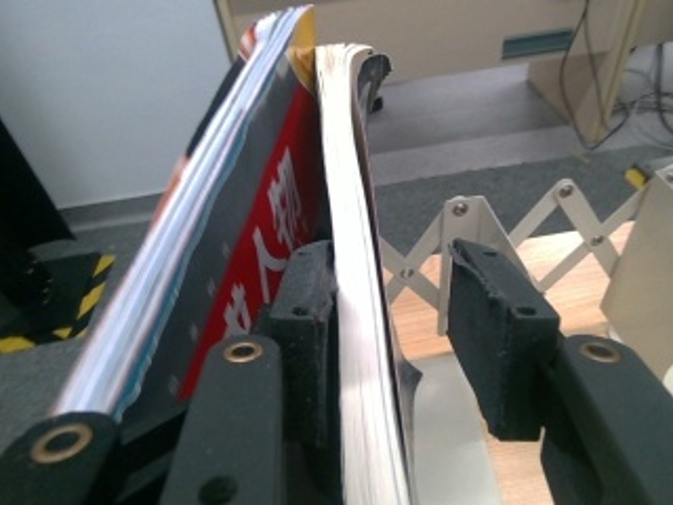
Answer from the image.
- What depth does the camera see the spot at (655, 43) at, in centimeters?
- 140.2 centimeters
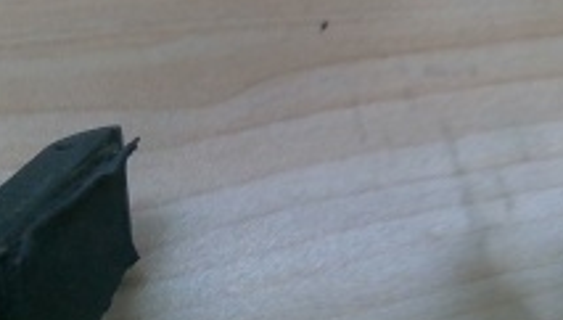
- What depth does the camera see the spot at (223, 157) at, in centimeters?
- 12.5 centimeters
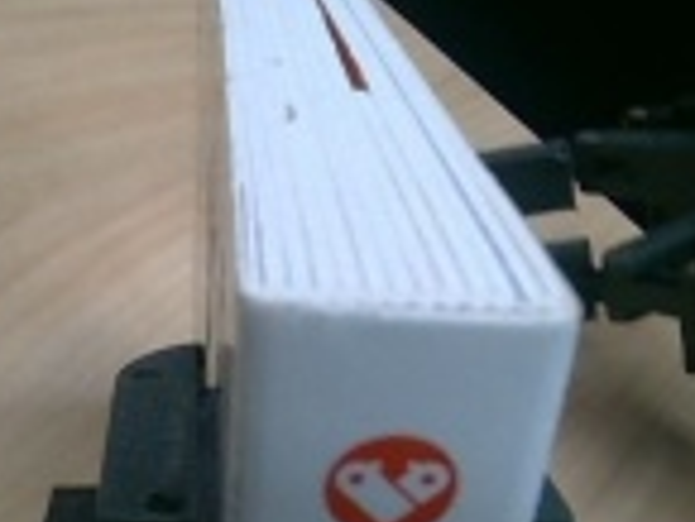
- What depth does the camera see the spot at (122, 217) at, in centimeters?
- 29.8 centimeters
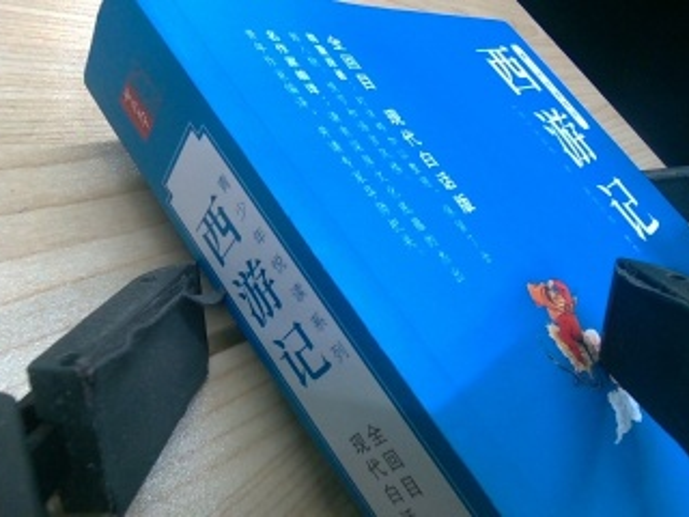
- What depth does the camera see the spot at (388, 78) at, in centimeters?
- 11.1 centimeters
